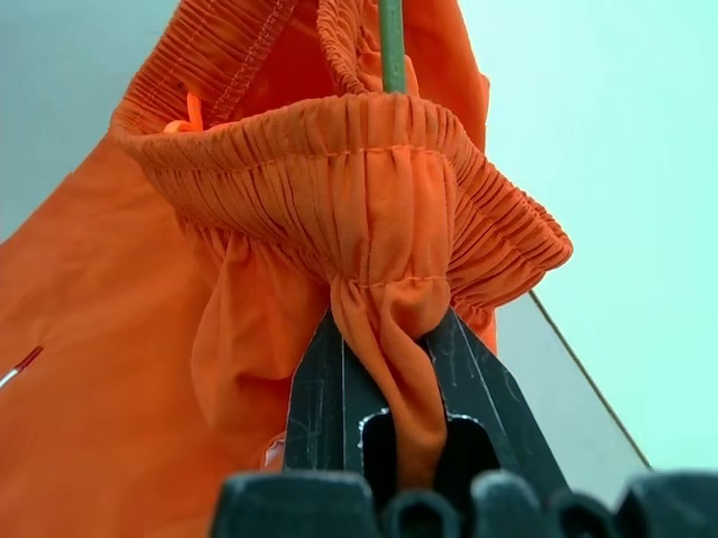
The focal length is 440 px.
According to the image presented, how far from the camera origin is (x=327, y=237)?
0.068 meters

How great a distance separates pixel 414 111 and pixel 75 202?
200 millimetres

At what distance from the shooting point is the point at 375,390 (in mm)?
61

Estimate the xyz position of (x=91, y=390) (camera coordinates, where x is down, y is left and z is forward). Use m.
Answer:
(0.049, 0.105, 0.177)

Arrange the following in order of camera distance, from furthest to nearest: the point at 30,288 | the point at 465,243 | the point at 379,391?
the point at 30,288 → the point at 465,243 → the point at 379,391

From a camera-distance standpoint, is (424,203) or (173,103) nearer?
(424,203)

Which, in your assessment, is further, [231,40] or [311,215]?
[231,40]

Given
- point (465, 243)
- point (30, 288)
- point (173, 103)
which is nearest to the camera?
point (465, 243)

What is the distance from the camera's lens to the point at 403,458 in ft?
0.199

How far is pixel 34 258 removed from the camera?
0.192 meters

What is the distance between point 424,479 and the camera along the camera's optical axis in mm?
61

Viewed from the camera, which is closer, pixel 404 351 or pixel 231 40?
pixel 404 351

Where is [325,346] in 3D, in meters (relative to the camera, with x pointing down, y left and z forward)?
(0.012, 0.004, 0.066)

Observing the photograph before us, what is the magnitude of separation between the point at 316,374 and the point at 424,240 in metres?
0.025

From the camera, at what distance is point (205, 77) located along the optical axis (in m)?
0.132

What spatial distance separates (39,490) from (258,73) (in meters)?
0.169

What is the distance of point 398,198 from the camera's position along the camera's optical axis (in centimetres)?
6.3

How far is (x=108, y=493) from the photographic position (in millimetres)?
163

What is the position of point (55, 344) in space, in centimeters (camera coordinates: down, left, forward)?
(3.2, 12.2, 18.0)

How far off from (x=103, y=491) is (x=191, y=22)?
0.541ft

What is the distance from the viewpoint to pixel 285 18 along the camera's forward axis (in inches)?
5.22

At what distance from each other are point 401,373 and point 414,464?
1.2 cm

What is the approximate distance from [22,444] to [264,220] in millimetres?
161
